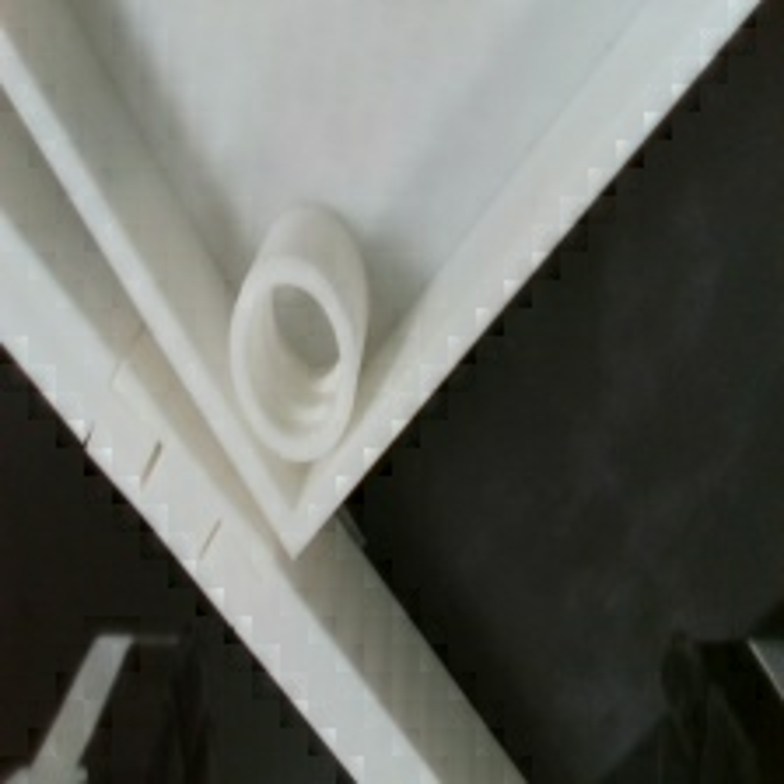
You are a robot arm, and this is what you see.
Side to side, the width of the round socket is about 0.033 m.
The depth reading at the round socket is 0.162 m.
